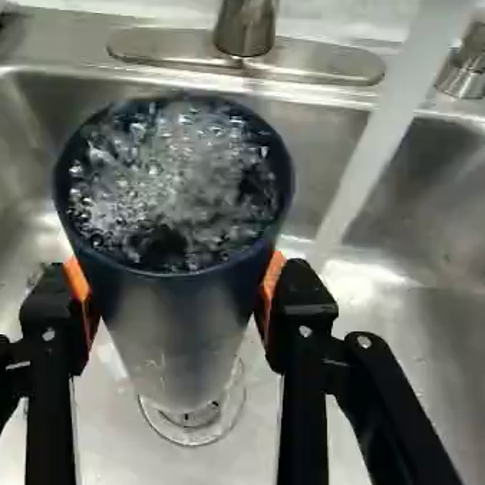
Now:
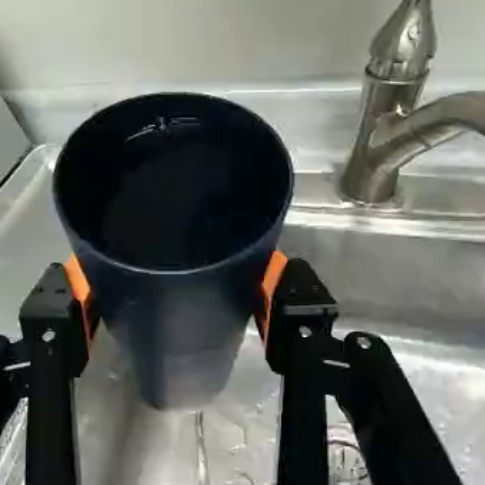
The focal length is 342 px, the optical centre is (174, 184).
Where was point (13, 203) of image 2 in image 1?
out of view
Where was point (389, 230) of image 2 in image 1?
[259, 89]
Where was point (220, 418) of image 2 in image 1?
hidden
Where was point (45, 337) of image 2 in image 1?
on the gripper
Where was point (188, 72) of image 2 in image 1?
out of view
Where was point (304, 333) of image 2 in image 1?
on the gripper
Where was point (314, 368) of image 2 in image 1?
on the gripper
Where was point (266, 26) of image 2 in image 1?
out of view
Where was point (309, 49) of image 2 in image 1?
out of view
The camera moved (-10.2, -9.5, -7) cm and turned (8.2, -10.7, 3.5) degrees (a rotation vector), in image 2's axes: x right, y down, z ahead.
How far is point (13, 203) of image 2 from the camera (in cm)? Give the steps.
In image 1: out of view, so can't triangulate
Estimated depth ≈ 50.3 cm
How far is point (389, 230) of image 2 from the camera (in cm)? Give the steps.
In image 1: (259, 89)
Lens distortion: small
Without the rotation = (259, 89) rotated by (-8.2, 10.7, -3.5) degrees = (322, 129)
Shift in y = 129 - 230 = -101 px
Pixels from centre = 129 - 184 = -55 px
Depth = (focal length * move down - pixels from centre * move ahead) / shift = (342 * (-9.5) - (-55) * (-7)) / (-101) = (-3249 - 385) / (-101) = -3634 / (-101) = 36.0 cm
